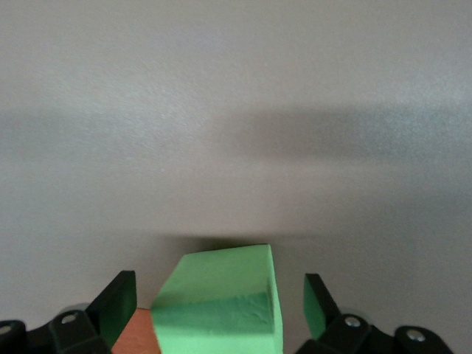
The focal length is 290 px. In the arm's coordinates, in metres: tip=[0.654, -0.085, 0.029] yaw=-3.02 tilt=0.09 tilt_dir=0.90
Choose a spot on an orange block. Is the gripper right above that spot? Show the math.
Orange block: at (133, 335)
Spot straight below the gripper: (220, 288)
Error right in the image ≈ -0.058 m
Error up in the image ≈ -0.039 m
Image right, in the arm's axes = (cos(yaw), sin(yaw)) = (cos(-3.02), sin(-3.02)) = (-0.993, -0.121)
Image up, in the arm's axes = (-sin(yaw), cos(yaw)) = (0.121, -0.993)
Move = error right * image right + error up * image up = -0.058 * (-0.993, -0.121) + (-0.039) * (0.121, -0.993) = (0.053, 0.046) m
New position = tip + move = (0.654, -0.085) + (0.053, 0.046) = (0.707, -0.039) m
Distance to move = sqrt(0.053^2 + 0.046^2) = 0.070 m
Lined up (within 0.02 m)? 0.070 >= 0.02, so no
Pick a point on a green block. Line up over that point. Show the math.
Green block: at (222, 302)
Spot straight below the gripper: (220, 288)
Error right in the image ≈ 0.005 m
Error up in the image ≈ 0.007 m (as if seen from straight overhead; perspective puts the point's pixel below the landing spot)
Image right, in the arm's axes = (cos(yaw), sin(yaw)) = (cos(-3.02), sin(-3.02)) = (-0.993, -0.121)
Image up, in the arm's axes = (-sin(yaw), cos(yaw)) = (0.121, -0.993)
Move = error right * image right + error up * image up = 0.005 * (-0.993, -0.121) + 0.007 * (0.121, -0.993) = (-0.004, -0.008) m
New position = tip + move = (0.654, -0.085) + (-0.004, -0.008) = (0.650, -0.093) m
Distance to move = sqrt((-0.004)^2 + (-0.008)^2) = 0.009 m
Lined up to begin with (within 0.02 m)? 0.009 < 0.02, so yes
